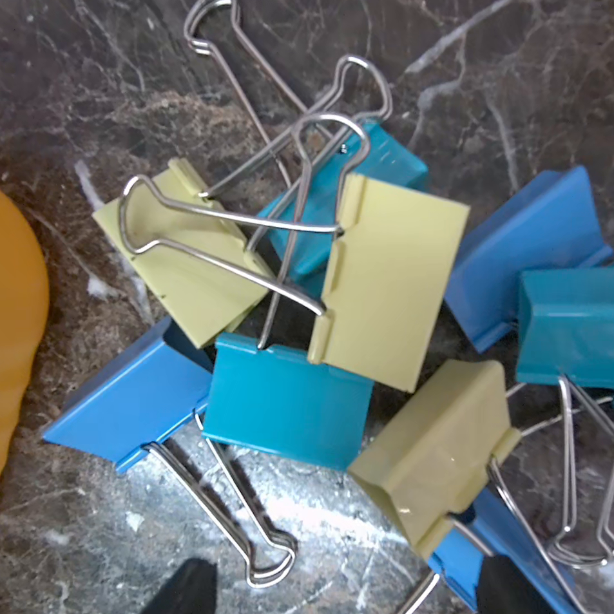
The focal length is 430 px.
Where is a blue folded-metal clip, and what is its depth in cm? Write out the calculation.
Pixel: (287, 406)
Edge pixels: (211, 384), (365, 421)
Size in the image = √((365 - 211)² + (421 - 384)²) = 158 px
Physical size ≈ 4.9 cm
Depth = focal length × physical size / size in the image = 430 × 4.9 / 158 = 13.3 cm
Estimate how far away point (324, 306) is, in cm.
12.5
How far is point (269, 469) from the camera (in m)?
0.16
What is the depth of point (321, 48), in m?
0.15
